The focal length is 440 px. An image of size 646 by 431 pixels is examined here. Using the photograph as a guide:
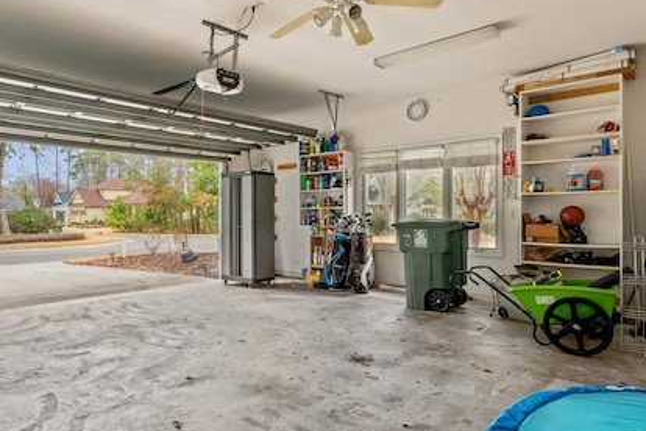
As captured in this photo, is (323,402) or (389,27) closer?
(323,402)

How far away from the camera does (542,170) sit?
638 centimetres

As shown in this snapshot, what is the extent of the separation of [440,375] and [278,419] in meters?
1.47

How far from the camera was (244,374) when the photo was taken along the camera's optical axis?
11.6 feet

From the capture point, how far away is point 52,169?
73.3ft

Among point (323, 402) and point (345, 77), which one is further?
point (345, 77)

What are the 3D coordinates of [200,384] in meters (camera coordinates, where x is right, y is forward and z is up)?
(-0.93, 3.27, -1.28)

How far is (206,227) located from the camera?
16.0 meters

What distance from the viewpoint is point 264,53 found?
541 centimetres

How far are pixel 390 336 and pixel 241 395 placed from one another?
6.85 ft

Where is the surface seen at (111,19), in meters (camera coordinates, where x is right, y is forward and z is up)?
(-2.12, 4.23, 1.96)

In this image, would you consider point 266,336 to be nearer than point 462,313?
Yes

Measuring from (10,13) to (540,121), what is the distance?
6427 mm

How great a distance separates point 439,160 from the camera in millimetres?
7373

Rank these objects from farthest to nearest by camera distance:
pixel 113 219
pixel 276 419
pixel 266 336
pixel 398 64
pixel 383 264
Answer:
pixel 113 219
pixel 383 264
pixel 398 64
pixel 266 336
pixel 276 419

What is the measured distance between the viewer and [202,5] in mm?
4035

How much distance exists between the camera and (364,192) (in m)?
8.27

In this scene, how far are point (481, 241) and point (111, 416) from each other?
5.74 metres

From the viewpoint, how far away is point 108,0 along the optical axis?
151 inches

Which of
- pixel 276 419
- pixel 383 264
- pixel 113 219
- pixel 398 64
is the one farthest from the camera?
pixel 113 219

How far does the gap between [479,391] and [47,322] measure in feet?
15.6

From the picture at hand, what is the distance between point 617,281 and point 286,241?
5276mm

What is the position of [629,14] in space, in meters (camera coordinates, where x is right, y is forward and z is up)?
(2.96, 4.70, 1.96)
